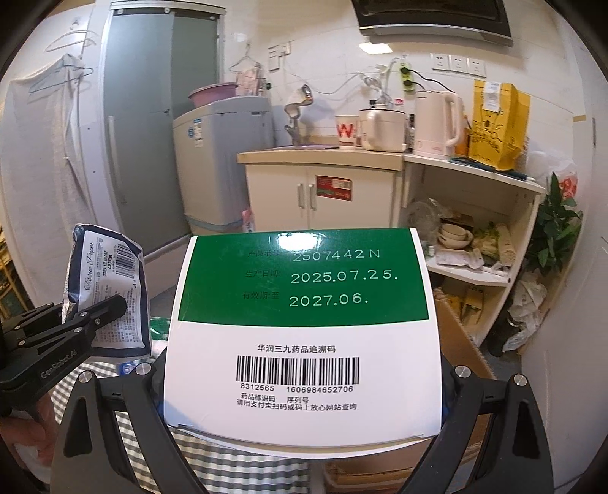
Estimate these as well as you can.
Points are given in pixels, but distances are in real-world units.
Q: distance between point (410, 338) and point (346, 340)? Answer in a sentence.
It comes to 2.0 cm.
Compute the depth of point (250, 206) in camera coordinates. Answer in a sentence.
Point (250, 206) sits about 111.6 cm away.
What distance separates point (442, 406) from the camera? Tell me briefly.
Around 5.4 cm.
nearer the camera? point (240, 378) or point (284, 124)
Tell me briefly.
Point (240, 378), I think.
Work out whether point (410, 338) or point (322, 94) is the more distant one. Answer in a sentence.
Point (322, 94) lies farther out.
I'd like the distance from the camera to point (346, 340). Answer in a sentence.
I'd estimate 6.4 cm.
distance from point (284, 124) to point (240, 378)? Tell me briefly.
Just about 140.0 cm.
